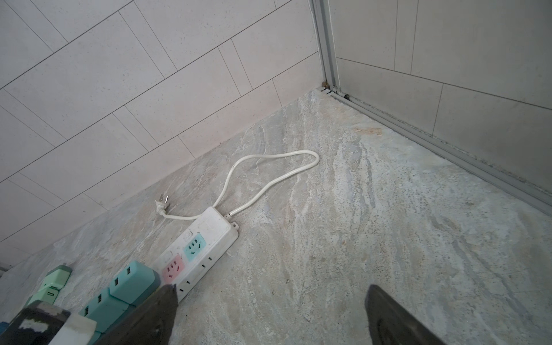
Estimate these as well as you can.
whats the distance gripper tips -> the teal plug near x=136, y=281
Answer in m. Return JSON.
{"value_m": 0.261}
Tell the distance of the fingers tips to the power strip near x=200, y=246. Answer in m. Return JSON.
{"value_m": 0.245}
